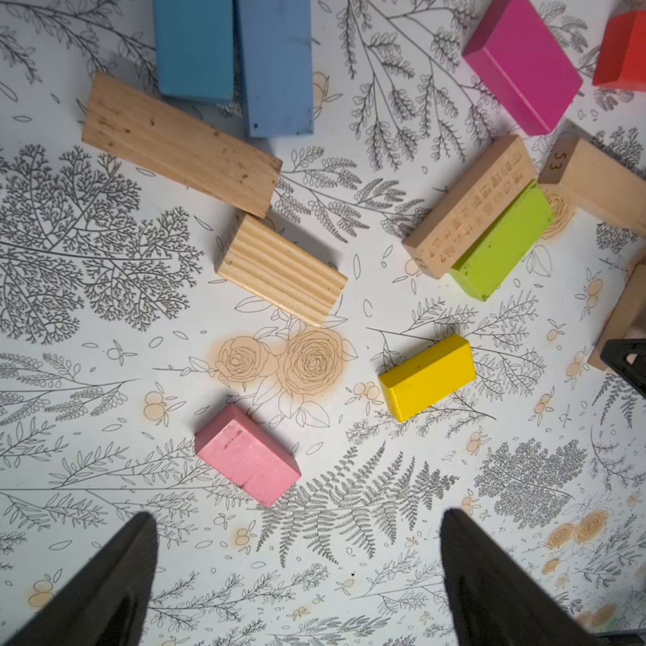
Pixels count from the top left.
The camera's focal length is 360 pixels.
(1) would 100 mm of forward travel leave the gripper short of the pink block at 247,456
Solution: No.
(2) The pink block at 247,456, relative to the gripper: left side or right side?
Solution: Left.
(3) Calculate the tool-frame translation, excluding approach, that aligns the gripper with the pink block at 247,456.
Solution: Left by 25 mm / down by 65 mm.
